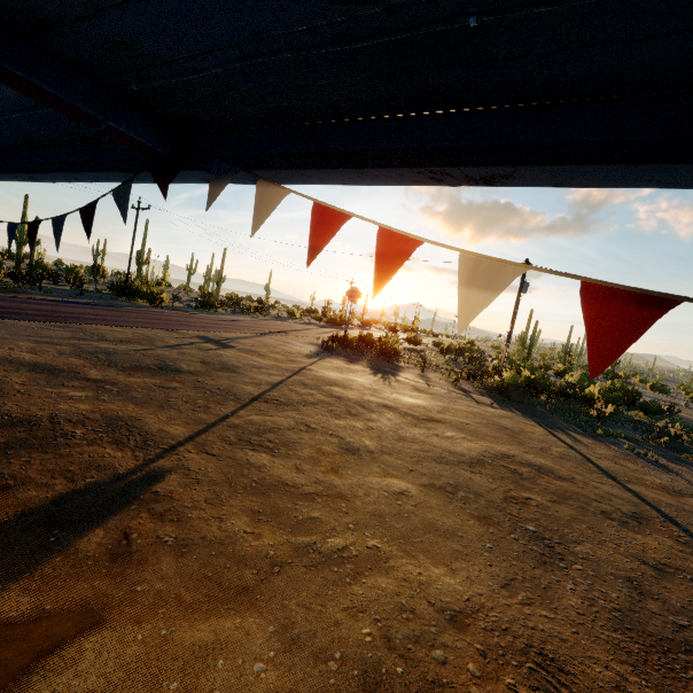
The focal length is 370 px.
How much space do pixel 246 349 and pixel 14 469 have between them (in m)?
13.4

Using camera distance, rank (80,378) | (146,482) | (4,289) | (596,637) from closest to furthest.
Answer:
(596,637)
(146,482)
(80,378)
(4,289)

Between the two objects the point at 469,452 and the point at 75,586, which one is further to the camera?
the point at 469,452

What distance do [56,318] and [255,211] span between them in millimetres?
17661

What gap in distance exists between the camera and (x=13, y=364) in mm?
9168

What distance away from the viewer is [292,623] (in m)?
3.79

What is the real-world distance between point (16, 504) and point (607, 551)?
30.0 ft

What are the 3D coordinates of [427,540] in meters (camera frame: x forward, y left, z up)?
(5.78, -1.27, -3.04)

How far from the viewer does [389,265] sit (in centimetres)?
191

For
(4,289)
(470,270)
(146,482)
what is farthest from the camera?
(4,289)

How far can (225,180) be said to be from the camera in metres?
2.50

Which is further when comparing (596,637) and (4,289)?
(4,289)

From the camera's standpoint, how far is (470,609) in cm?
448

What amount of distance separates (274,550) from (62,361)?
9176mm

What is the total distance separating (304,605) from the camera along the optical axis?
159 inches

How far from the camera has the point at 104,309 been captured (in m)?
21.9

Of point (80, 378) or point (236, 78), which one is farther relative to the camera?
point (80, 378)

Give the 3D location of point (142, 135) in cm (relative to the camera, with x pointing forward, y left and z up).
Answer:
(258, 145, 150)

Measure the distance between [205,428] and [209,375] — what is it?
4.56 m

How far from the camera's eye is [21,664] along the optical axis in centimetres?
285

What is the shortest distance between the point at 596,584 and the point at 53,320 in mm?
18792

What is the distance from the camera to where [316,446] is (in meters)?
8.50

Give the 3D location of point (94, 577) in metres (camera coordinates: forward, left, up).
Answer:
(3.85, 2.66, -2.45)
